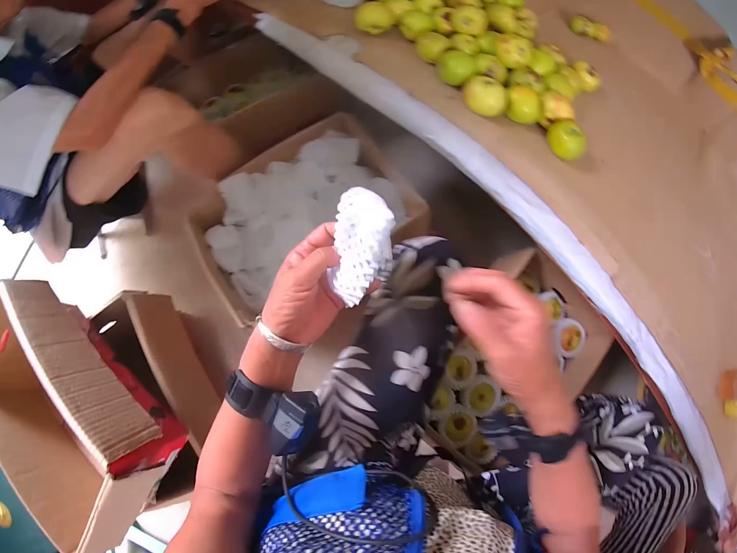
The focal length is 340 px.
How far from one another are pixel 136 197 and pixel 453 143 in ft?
2.108

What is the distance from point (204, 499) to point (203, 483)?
2.3 centimetres

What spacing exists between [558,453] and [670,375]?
14.10 inches

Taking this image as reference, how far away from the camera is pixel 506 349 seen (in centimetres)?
22.8

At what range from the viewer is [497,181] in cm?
43.2

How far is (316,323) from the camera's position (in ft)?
0.982

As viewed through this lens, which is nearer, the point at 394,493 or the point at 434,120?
the point at 394,493

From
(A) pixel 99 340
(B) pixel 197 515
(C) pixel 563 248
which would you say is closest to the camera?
(B) pixel 197 515

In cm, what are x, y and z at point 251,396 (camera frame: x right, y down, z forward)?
(-10.5, 10.4, 27.1)

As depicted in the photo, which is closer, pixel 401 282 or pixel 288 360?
pixel 288 360

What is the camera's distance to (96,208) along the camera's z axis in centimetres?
52.4

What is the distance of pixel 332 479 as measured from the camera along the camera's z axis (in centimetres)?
27.6

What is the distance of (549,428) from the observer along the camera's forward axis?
0.230m

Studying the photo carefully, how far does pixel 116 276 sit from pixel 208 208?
0.503 m

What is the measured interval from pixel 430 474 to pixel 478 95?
51.3 cm

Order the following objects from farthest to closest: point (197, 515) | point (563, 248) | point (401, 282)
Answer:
point (563, 248)
point (401, 282)
point (197, 515)

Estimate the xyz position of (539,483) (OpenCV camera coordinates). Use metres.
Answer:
(0.170, 0.203, 0.255)

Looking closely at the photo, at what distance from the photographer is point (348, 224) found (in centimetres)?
25.2

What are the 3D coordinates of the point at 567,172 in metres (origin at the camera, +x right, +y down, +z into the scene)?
(0.301, -0.165, 0.430)

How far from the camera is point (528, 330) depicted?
0.224 metres

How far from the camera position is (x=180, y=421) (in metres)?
0.482

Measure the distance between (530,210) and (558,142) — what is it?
129 mm

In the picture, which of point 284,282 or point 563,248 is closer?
point 284,282
